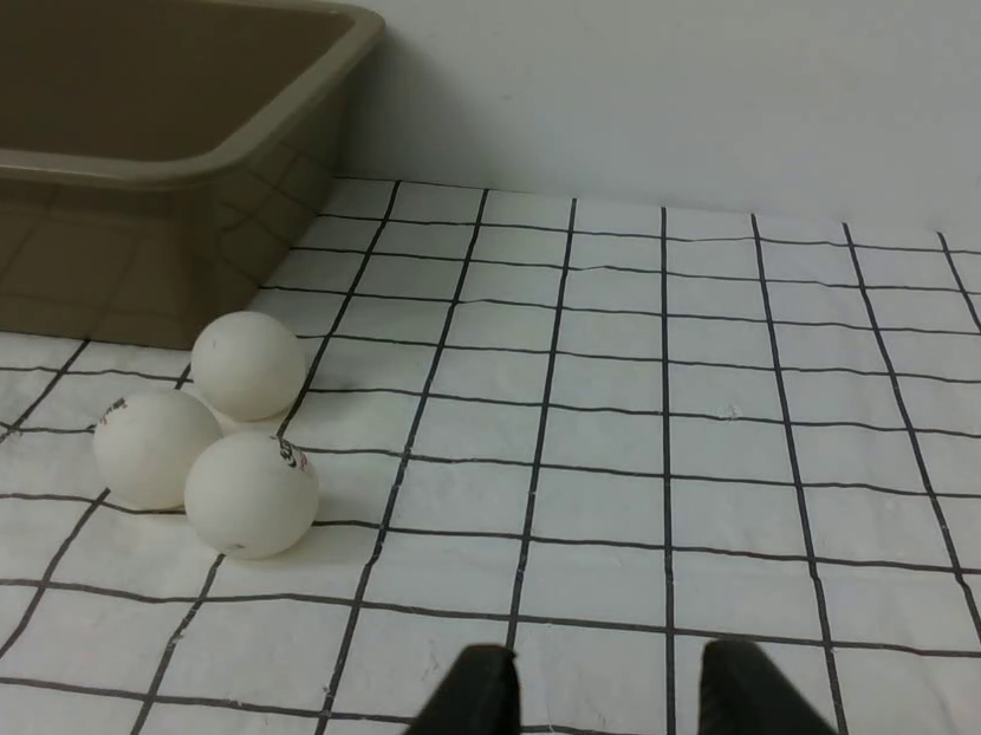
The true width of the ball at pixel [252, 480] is 39 millimeters.
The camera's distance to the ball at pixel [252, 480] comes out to 325 millimeters.
